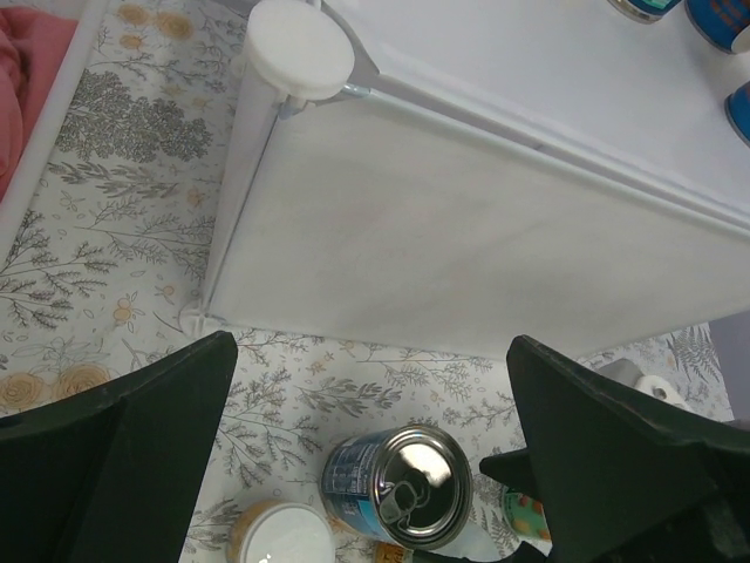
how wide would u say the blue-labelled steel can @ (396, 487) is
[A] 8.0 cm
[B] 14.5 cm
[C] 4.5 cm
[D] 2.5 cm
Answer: [A]
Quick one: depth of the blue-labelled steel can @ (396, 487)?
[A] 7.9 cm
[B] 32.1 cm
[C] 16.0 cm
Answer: [B]
